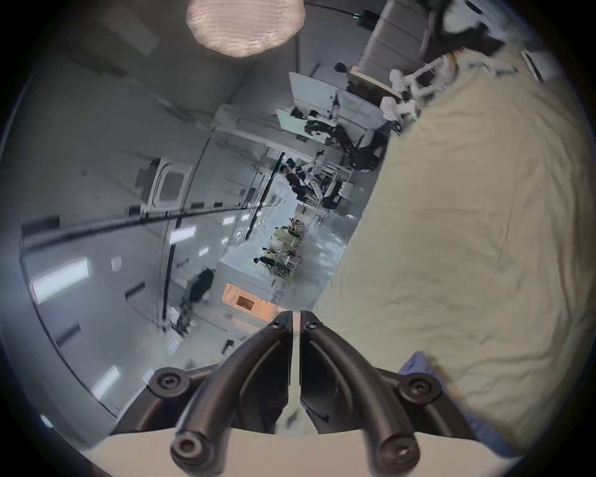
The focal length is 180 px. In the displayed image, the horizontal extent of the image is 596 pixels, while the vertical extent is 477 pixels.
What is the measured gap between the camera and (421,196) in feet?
1.533

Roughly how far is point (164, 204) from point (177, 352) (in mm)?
6072

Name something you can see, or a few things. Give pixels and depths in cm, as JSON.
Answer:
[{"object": "blue shirt", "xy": [416, 362], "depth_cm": 24.1}]

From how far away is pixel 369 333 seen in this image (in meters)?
0.446

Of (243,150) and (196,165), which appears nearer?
(196,165)

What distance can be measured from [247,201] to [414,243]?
7.685 metres

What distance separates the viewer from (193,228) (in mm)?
4530

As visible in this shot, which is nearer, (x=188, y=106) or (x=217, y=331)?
(x=188, y=106)

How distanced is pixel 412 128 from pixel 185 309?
8401 mm

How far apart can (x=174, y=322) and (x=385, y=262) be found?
7.920m

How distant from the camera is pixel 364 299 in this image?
570mm

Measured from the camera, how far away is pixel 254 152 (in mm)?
6682

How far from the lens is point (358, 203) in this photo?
2.636m

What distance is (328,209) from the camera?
433.4cm

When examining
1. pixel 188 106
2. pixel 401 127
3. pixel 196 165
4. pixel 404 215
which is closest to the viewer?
pixel 404 215

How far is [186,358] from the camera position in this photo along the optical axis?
4894mm

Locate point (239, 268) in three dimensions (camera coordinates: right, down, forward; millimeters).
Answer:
(-2446, 1203, 6940)

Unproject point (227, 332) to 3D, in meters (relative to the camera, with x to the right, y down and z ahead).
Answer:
(-2.978, 3.921, 6.366)
